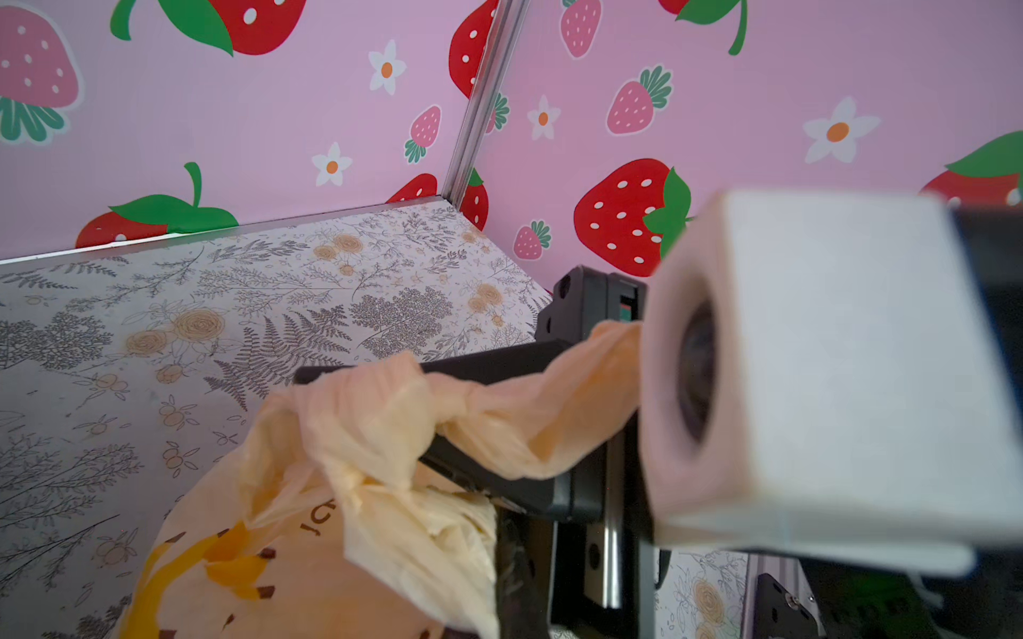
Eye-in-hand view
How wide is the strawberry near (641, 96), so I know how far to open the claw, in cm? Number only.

6.0

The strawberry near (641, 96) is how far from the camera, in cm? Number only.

51.5

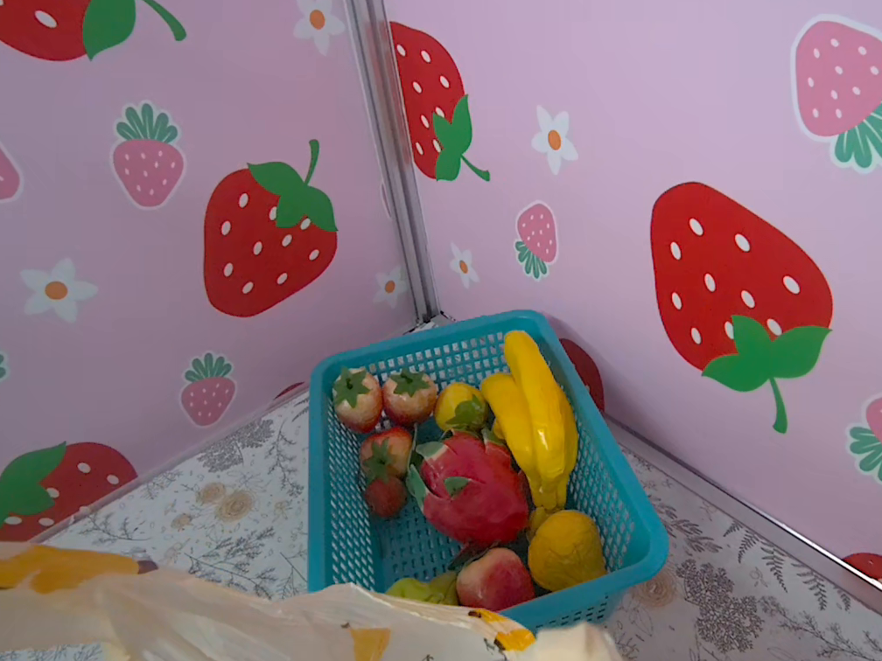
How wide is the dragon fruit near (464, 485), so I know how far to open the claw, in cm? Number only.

9.4

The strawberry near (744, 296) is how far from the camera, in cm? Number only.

50.7

